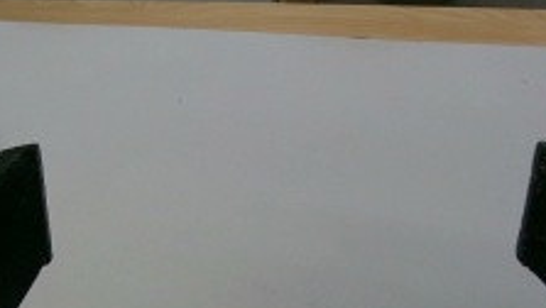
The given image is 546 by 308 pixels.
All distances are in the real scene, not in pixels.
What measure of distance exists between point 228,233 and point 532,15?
0.326 m

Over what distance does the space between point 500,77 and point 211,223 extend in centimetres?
21.0

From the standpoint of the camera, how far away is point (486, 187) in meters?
0.278

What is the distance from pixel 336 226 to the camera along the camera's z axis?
10.66 inches

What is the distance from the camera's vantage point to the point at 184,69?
0.412m

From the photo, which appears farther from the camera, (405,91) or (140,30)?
(140,30)

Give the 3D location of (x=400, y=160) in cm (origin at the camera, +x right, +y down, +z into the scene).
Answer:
(7.0, 0.3, 30.2)

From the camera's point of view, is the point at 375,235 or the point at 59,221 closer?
the point at 375,235

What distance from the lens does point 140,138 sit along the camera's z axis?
352 millimetres

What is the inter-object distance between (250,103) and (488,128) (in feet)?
0.489

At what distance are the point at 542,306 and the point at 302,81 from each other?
20.9cm

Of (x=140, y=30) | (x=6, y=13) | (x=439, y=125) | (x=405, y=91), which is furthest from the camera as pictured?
(x=6, y=13)

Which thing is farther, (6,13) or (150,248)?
(6,13)

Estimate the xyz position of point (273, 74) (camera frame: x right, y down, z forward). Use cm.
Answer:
(-0.1, -5.9, 39.0)

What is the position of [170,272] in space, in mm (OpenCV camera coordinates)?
(-51, 58, 261)

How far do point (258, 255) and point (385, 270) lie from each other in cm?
6.0

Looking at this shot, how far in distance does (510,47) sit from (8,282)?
1.218ft

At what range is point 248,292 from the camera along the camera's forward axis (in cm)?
24.7

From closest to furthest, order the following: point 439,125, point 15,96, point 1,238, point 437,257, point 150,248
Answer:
1. point 1,238
2. point 437,257
3. point 150,248
4. point 439,125
5. point 15,96

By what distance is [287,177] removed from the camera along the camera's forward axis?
11.95 inches

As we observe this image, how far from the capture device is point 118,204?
0.304m

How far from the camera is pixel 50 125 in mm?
377

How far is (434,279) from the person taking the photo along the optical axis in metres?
0.240
